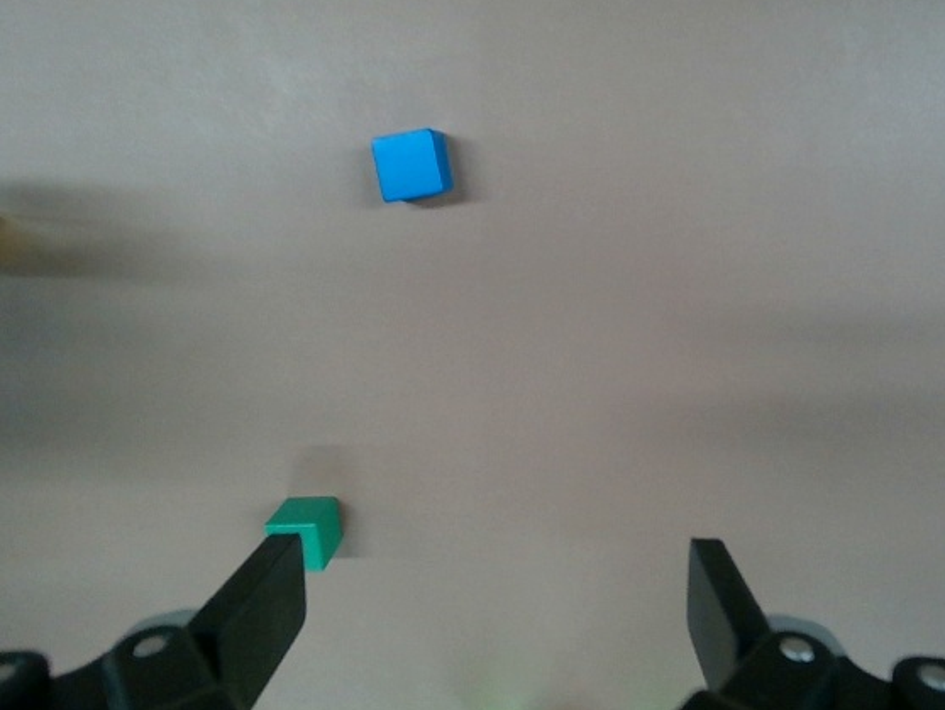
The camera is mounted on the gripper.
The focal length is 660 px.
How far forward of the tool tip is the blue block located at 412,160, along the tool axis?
14.2 in
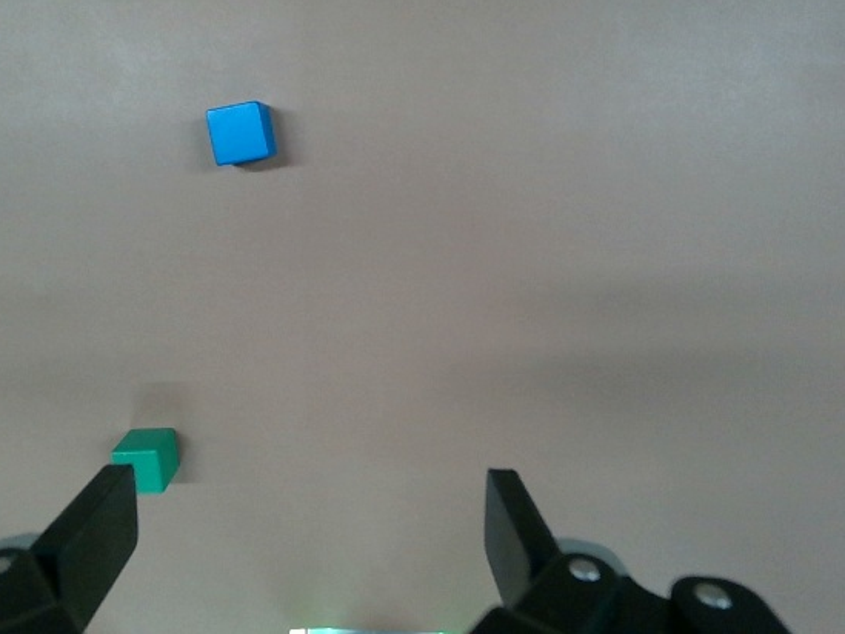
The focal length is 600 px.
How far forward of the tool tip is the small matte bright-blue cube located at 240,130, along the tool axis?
15.0 in
